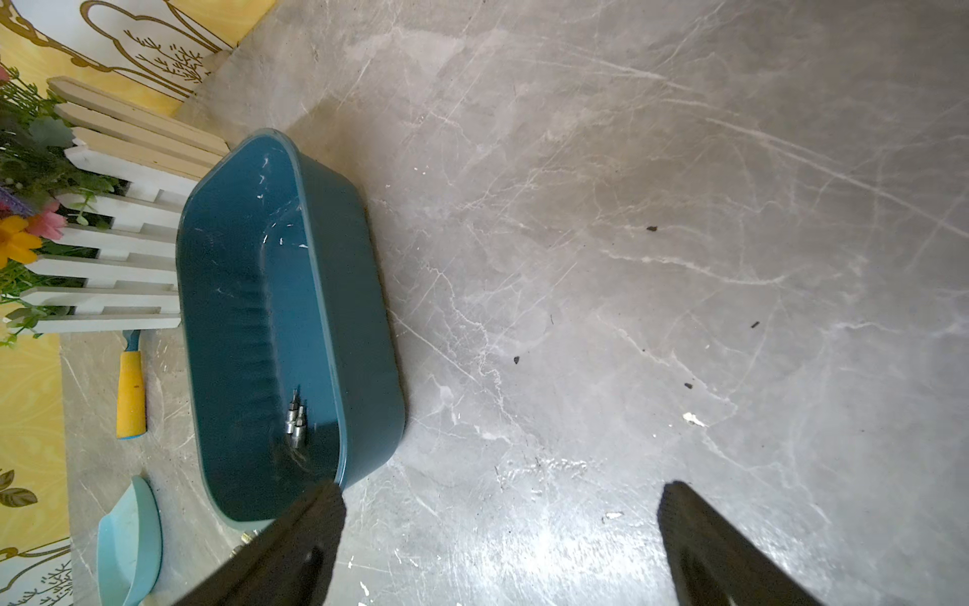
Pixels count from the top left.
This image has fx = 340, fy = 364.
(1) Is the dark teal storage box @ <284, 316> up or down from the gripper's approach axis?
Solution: down
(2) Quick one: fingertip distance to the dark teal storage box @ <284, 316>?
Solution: 29.9 centimeters
